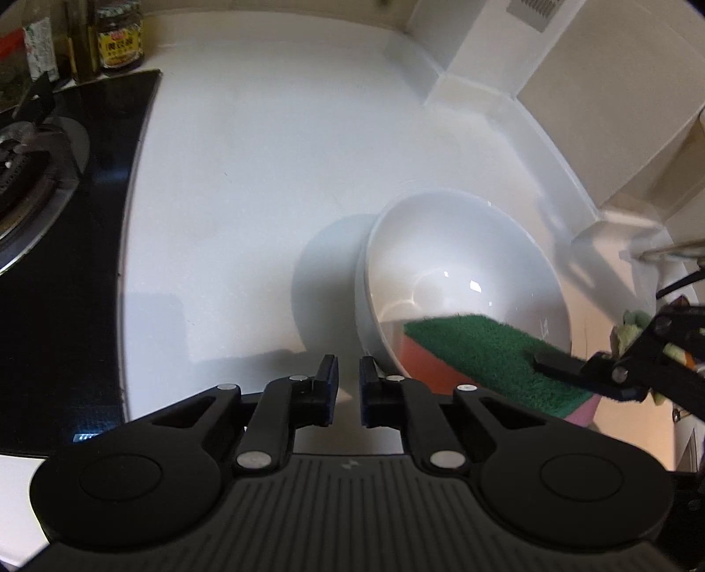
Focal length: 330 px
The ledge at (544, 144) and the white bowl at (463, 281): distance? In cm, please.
~32 cm

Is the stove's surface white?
No, it's black.

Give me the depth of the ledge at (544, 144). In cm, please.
~38 cm

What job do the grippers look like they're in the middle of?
They seem to be washing a bowl with a sponge.

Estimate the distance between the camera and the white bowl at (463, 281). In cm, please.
~23 cm

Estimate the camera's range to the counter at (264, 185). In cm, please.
~26 cm

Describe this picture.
Seen from above a black gripper, a white bowl and a green and pink sponge are at a pale kitchen counter, with a black stove on the left and some jars and bottles behind it.

